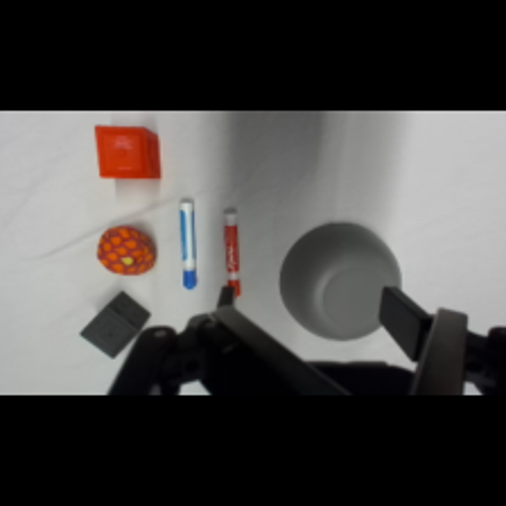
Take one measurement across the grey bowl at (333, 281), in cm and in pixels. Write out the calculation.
Actual size ≈ 16.1 cm
Opposite edges: (311, 331), (365, 229)
Size in the image = √((365 - 311)² + (331 - 229)²) = 115 px
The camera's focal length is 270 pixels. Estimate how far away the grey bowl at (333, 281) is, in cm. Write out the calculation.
Distance = focal length · actual size / size in the image = 270 · 16.1 / 115 = 37.8 cm
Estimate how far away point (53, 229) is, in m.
0.374
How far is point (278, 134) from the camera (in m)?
0.362
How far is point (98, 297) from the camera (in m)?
0.401
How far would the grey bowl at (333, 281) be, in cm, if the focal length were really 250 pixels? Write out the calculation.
Distance = focal length · actual size / size in the image = 250 · 16.1 / 115 = 35.0 cm
